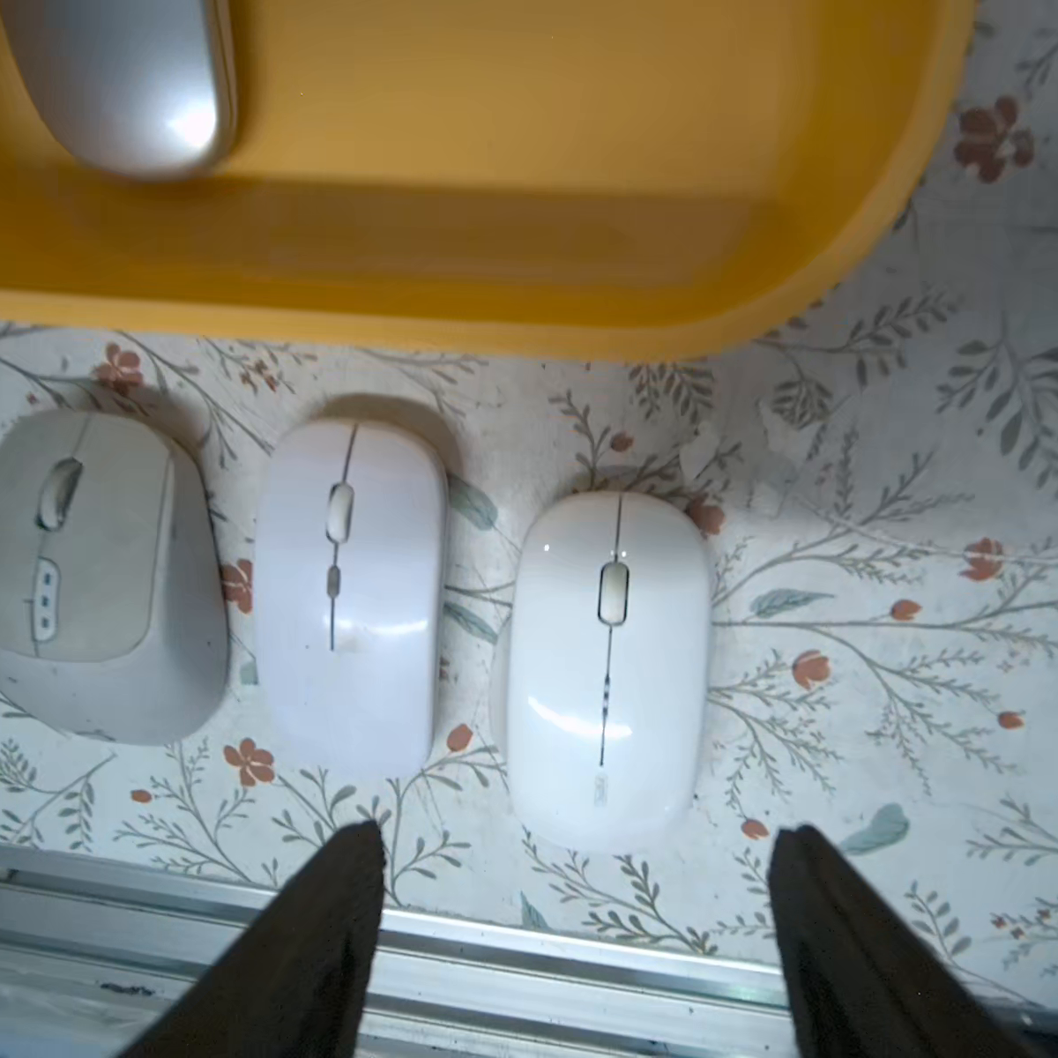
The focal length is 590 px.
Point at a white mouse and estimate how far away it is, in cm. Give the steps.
Position in the image: (611, 582)
Edges: (596, 851), (618, 493)
Span in the image = √((618 − 596)² + (851 − 493)²) = 359 px
Actual span ≈ 10.1 cm
Distance from the camera = focal length × actual span ÷ span in the image = 590 × 10.1 ÷ 359 = 16.6 cm
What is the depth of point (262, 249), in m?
0.174
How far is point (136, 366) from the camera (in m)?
0.191
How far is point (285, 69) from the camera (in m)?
0.162
